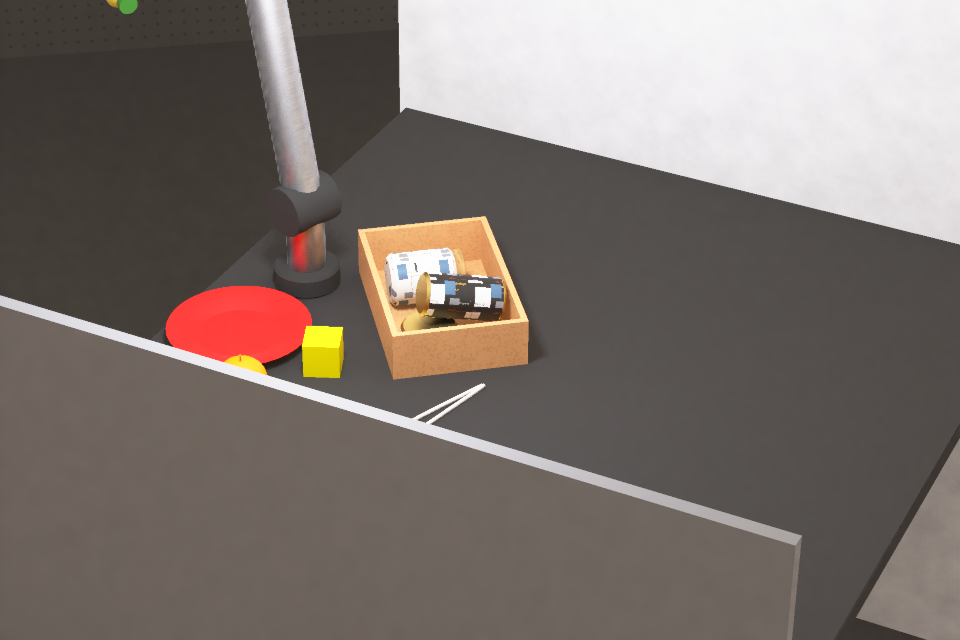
the can at (460, 296) to the jar at (414, 266) straight line = 0.12 m
the jar at (414, 266) camera depth = 3.73 m
the spot at (252, 368) depth estimate = 3.52 m
the can at (460, 296) camera depth = 3.64 m
